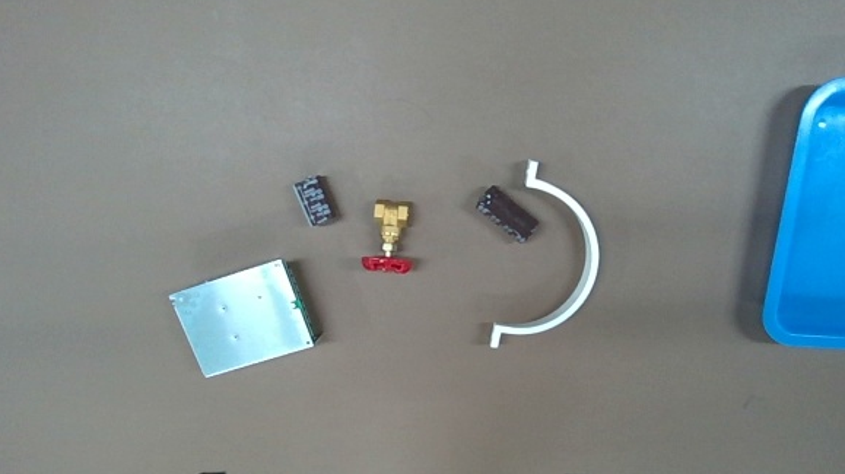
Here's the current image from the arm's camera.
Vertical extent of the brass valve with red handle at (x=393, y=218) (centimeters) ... 3.9
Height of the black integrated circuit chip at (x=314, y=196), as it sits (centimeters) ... 2.7
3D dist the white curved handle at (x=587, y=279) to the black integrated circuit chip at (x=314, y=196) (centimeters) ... 29.2
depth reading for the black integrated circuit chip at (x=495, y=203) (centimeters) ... 56.9
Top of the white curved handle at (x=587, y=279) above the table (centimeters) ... 2.6
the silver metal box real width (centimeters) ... 13.3
